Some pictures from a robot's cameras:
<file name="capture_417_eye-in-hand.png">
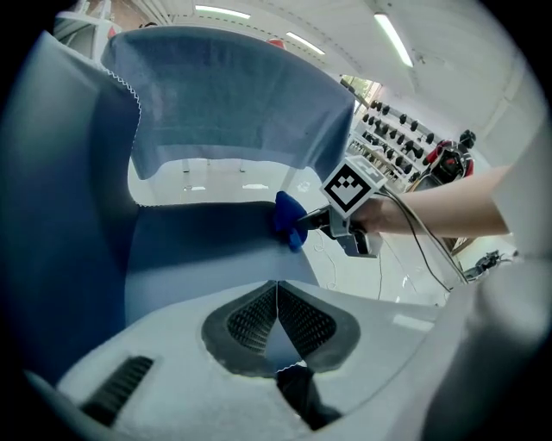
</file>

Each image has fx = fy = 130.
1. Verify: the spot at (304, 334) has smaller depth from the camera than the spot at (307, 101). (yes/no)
Yes.
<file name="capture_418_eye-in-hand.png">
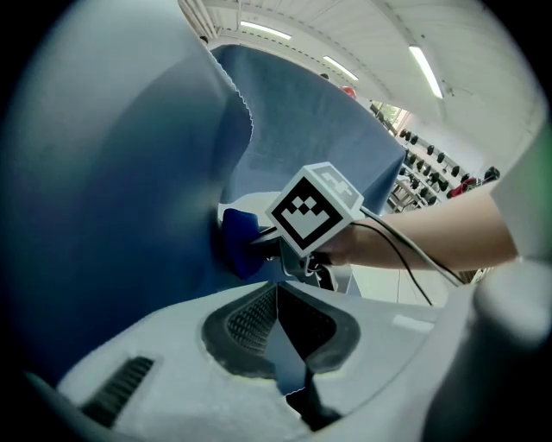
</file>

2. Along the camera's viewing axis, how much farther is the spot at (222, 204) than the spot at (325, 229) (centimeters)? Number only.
20.5
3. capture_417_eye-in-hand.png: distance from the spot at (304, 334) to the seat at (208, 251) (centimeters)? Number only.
21.6
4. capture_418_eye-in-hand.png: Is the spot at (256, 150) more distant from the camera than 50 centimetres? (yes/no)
No.
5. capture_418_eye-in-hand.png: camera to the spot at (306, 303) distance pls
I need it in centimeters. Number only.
7.2
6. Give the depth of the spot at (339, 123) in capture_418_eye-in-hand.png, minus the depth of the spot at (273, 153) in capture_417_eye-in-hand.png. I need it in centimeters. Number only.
-13.6
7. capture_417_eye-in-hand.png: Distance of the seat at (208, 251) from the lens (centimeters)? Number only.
22.8
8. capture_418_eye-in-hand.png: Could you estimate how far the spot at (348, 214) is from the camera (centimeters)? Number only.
9.5
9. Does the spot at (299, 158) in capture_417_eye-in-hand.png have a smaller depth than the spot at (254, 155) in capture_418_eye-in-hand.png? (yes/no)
No.
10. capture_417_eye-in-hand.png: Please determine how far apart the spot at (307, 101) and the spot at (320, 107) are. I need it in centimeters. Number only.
4.4
